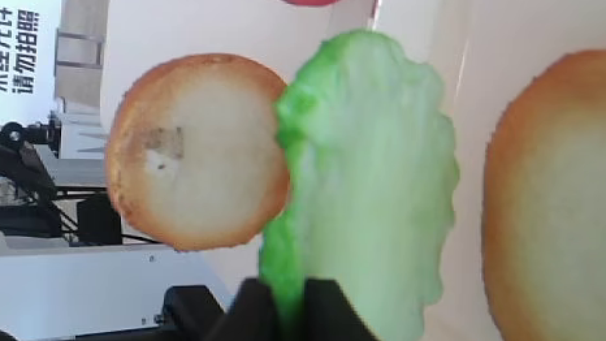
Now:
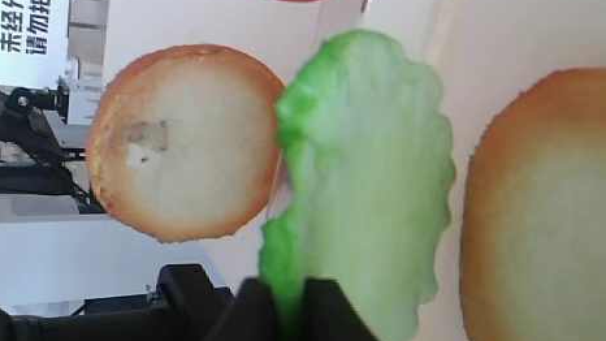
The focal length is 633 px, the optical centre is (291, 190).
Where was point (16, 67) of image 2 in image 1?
[2, 106]
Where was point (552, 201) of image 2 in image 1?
[572, 179]
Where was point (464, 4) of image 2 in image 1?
[472, 3]
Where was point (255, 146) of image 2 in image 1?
[266, 154]
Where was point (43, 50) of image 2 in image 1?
[30, 89]
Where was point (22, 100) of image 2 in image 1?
[14, 135]
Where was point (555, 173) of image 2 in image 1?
[574, 152]
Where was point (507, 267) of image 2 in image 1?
[530, 247]
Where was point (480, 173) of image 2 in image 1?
[498, 159]
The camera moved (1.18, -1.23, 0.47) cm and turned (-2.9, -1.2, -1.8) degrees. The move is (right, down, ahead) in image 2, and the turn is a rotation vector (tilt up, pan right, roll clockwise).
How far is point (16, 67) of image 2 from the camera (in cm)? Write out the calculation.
In image 1: (2, 106)
Lens distortion: small
With the camera's turn undone = (2, 106) rotated by (2.9, 1.2, 1.8) degrees = (19, 65)
Parallax in x = 19 − 16 = 3 px, too small to triangulate
Depth ≈ 242.5 cm
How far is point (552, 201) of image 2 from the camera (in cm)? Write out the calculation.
In image 1: (572, 179)
Lens distortion: small
With the camera's turn undone = (572, 179) rotated by (2.9, 1.2, 1.8) degrees = (589, 156)
Parallax in y = 156 − 201 = -45 px
Pixels from centre = 156 − 190 = -34 px
Depth = (focal length × move down − pixels from centre × move ahead) ÷ parallax = (633 × (-1.23) − (-34) × 0.47) ÷ (-45) = (-778.59 − (-15.98)) ÷ (-45) = -762.61 ÷ (-45) = 16.9 cm
